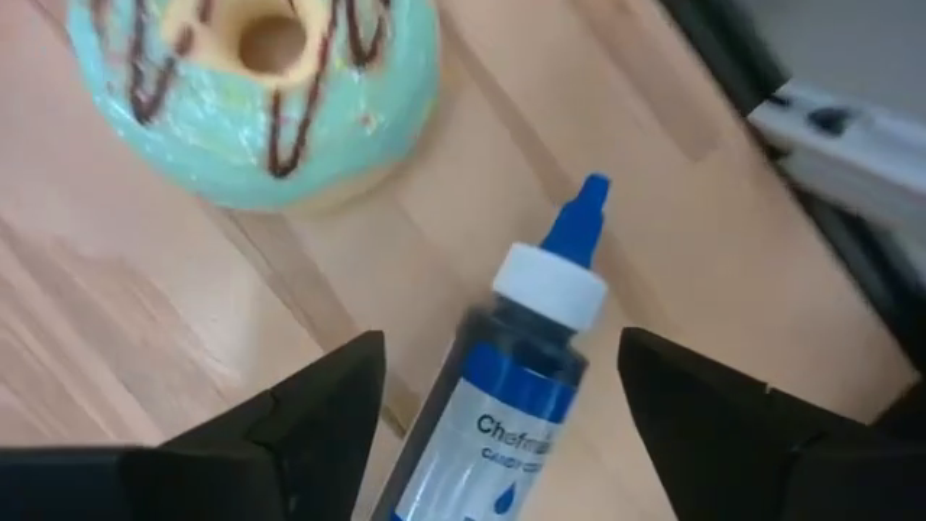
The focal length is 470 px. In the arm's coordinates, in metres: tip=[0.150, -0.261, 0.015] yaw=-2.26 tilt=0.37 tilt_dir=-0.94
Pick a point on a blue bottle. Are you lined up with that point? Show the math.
Blue bottle: pixel (514, 382)
Spot straight below the gripper: (509, 346)
Gap right in the picture ~ -0.002 m
Gap up in the picture ~ -0.005 m
Picture right, in the arm's axes = (cos(yaw), sin(yaw)) = (cos(-2.26), sin(-2.26)) = (-0.636, -0.772)
Picture up, in the arm's axes = (-sin(yaw), cos(yaw)) = (0.772, -0.636)
Move = gap right * picture right + gap up * picture up = -0.002 * (-0.636, -0.772) + (-0.005) * (0.772, -0.636) = (-0.003, 0.005) m
Target = tip + move = (0.150, -0.261) + (-0.003, 0.005) = (0.147, -0.256) m
Length of the move = sqrt((-0.003)**2 + 0.005**2) = 0.006 m
Lined up (within 0.02 m)? 0.006 < 0.02, so yes
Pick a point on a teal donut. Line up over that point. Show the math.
Teal donut: pixel (262, 87)
Spot straight below the gripper: (509, 346)
Gap right in the picture ~ -0.059 m
Gap up in the picture ~ 0.063 m
Picture right, in the arm's axes = (cos(yaw), sin(yaw)) = (cos(-2.26), sin(-2.26)) = (-0.636, -0.772)
Picture up, in the arm's axes = (-sin(yaw), cos(yaw)) = (0.772, -0.636)
Move = gap right * picture right + gap up * picture up = -0.059 * (-0.636, -0.772) + 0.063 * (0.772, -0.636) = (0.086, 0.005) m
Target = tip + move = (0.150, -0.261) + (0.086, 0.005) = (0.236, -0.256) m
Length of the move = sqrt(0.086**2 + 0.005**2) = 0.086 m
Already lined up (within 0.02 m)? 0.086 >= 0.02, so no
